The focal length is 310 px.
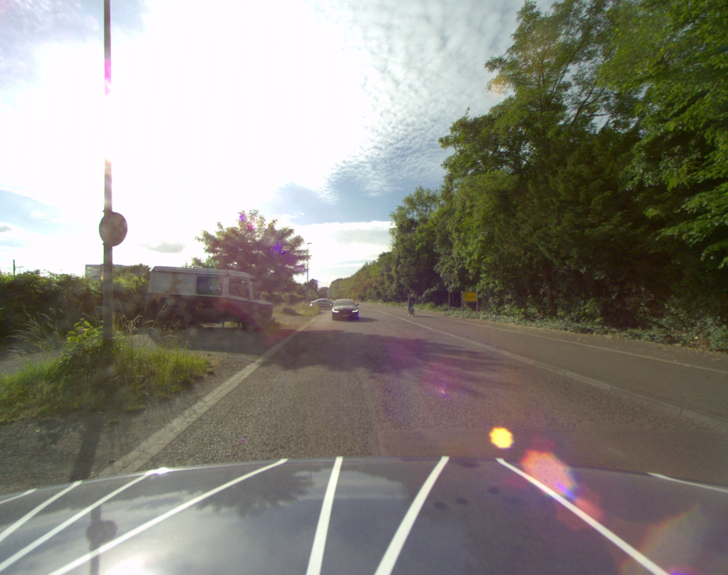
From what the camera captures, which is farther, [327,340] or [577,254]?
[327,340]

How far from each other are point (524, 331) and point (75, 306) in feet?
57.4

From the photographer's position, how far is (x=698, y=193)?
8965 mm

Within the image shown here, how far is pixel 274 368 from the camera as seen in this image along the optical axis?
739 cm

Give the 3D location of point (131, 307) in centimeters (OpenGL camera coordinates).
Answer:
(-1019, -87, -1281)

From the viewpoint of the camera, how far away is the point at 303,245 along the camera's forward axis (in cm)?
1637

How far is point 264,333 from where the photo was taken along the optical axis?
44.0 ft

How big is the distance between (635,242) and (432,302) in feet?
89.8

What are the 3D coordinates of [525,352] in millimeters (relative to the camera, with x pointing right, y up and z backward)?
(4464, -1848, -9128)

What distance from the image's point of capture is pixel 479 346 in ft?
33.4

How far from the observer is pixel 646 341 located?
382 inches

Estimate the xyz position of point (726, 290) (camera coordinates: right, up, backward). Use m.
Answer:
(8.76, -0.11, -8.40)

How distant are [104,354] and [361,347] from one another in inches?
286

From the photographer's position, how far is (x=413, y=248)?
44184mm

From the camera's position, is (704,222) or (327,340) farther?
(327,340)

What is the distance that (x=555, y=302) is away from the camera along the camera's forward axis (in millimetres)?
14804

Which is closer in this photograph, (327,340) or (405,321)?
(327,340)

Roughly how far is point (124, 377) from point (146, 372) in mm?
604

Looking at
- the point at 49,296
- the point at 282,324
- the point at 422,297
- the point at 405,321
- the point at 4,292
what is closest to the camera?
the point at 4,292

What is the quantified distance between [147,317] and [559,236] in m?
15.3

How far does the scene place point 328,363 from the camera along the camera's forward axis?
790 cm

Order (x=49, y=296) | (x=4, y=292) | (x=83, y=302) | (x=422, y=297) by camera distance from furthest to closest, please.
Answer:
(x=422, y=297) → (x=83, y=302) → (x=49, y=296) → (x=4, y=292)

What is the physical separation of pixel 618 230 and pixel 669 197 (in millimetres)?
1328
